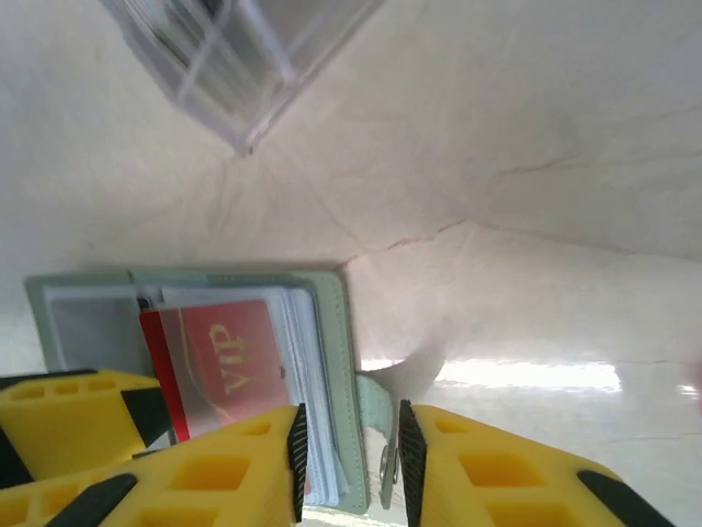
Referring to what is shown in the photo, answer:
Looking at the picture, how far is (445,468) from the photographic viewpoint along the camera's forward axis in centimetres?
6.4

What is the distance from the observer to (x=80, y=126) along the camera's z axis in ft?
0.601

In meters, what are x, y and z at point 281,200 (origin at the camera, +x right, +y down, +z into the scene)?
(-0.023, -0.023, 0.156)

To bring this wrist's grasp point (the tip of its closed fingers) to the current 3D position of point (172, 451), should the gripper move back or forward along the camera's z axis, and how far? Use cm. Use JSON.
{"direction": "back", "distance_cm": 2.3}

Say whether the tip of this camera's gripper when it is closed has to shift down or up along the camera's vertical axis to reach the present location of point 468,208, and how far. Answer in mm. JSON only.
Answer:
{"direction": "up", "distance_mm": 52}

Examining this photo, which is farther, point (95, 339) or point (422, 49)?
point (95, 339)

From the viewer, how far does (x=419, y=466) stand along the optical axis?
74 mm

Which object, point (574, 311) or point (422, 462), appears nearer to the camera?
point (422, 462)

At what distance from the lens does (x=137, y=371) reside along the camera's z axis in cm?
19.6

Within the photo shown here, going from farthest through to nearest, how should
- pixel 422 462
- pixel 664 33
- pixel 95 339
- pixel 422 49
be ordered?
pixel 95 339
pixel 422 49
pixel 664 33
pixel 422 462

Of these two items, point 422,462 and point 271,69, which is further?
point 271,69

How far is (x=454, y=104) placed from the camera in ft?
0.412

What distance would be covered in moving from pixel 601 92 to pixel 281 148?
97 mm

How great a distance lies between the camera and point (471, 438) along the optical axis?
73 millimetres

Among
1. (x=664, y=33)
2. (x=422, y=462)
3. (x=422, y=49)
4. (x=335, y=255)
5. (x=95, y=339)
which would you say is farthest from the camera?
(x=95, y=339)

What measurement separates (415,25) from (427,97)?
20mm

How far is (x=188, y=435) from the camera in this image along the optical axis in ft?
0.581

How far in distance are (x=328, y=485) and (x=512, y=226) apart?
122 millimetres

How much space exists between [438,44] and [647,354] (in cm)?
10.8

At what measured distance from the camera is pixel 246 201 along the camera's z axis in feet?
0.529

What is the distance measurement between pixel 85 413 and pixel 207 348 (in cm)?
5.0

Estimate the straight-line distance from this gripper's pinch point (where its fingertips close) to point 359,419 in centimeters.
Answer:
7.5

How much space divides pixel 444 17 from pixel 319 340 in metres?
0.110

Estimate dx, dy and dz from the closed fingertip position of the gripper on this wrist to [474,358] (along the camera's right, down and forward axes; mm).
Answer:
(41, -4, 50)

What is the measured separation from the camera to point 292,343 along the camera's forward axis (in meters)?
0.159

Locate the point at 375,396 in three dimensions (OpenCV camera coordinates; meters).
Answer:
(0.011, 0.049, 0.161)

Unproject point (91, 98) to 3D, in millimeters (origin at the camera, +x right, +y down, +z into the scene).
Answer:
(-105, -69, 177)
